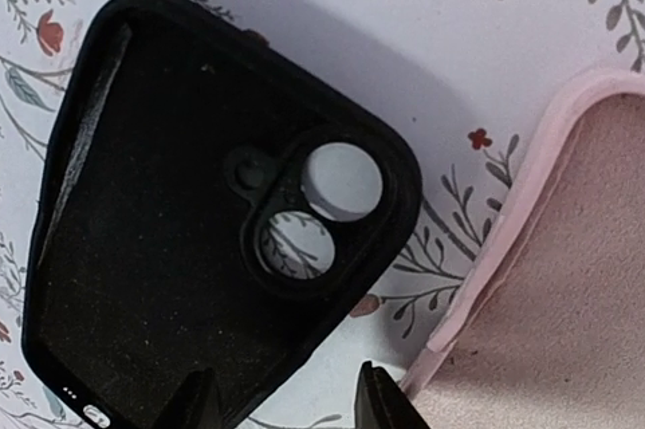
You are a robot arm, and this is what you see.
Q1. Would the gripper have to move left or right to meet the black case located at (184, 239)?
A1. left

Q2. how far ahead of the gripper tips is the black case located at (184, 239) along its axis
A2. 24 millimeters

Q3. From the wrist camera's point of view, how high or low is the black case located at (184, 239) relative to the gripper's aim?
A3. up by 25 millimeters

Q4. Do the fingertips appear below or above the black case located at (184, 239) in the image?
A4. below

